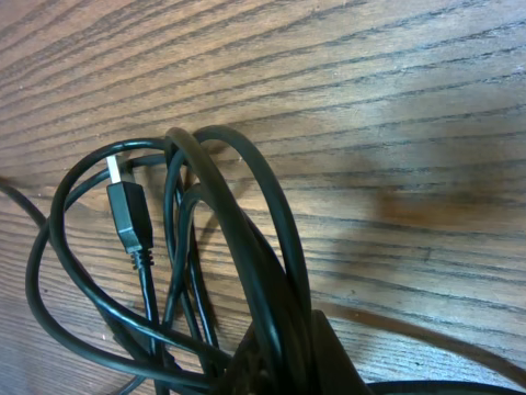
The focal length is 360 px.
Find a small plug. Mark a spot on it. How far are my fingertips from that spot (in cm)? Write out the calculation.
Where the fingertips would meet: pixel (301, 326), depth: about 9.5 cm
Small plug: pixel (126, 195), depth: about 14.5 cm
Forward = object depth - fingertip depth = 14.5 - 9.5 = 5.0 cm
Right of the fingertips: about -7.2 cm
Down from the fingertips: about -3.5 cm
Distance = sqrt(forward^2 + right^2 + down^2) = sqrt(5.0^2 + (-7.2)^2 + (-3.5)^2) = 9.4 cm
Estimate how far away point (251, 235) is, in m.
0.076
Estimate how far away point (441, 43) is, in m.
0.109
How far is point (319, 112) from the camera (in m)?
0.128
